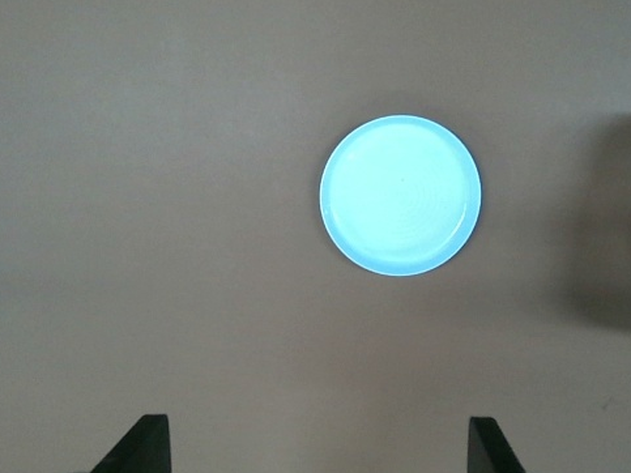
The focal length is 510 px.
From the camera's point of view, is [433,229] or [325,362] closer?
[433,229]

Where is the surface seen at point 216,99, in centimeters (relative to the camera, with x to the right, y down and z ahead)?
(-11.6, -16.1, 61.1)

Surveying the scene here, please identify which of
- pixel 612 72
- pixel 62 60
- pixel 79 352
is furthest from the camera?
pixel 79 352

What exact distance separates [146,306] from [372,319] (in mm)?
290

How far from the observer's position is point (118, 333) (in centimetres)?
67.3

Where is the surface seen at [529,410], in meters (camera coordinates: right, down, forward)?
(0.274, 0.223, 0.619)

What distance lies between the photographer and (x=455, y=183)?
58.1 cm

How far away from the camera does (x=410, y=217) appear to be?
1.953ft

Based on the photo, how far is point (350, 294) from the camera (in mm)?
626

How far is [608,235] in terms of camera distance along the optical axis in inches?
22.66

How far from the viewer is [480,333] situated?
24.13 inches

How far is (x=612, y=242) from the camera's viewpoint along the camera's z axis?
1.890 feet

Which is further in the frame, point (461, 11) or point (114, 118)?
point (114, 118)

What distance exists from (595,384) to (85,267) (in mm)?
663

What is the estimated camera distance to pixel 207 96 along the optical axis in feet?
2.01

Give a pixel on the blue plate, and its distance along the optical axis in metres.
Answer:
[401, 194], 0.593 metres

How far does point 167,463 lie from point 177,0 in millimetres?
570

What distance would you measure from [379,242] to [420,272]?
0.197 ft
